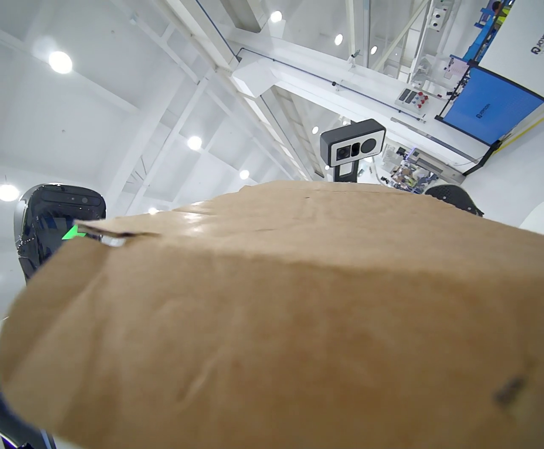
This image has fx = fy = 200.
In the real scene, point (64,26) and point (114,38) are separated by 0.51 m, point to point.
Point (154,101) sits 2.91 m from the camera.
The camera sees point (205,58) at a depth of 2.98 m.
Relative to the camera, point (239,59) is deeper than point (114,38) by 0.85 m.
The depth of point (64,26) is 1.94 m.
